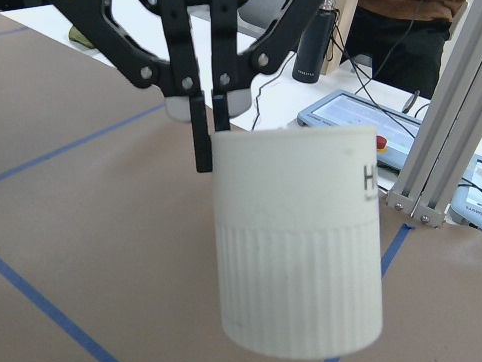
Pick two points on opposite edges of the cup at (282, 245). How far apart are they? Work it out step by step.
Actual size ≈ 7.0 cm
Edges: (216, 248), (379, 241)
Apparent size = sqrt((379 - 216)^2 + (248 - 241)^2) = 163 px
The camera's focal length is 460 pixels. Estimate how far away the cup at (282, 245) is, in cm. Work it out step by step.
Depth = focal length * actual size / apparent size = 460 * 7.0 / 163 = 19.8 cm
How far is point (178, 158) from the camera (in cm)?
62.2
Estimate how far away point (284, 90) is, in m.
1.131
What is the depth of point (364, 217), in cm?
19.1
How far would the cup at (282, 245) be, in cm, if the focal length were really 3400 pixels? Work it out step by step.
Depth = focal length * actual size / apparent size = 3400 * 7.0 / 163 = 146.0 cm
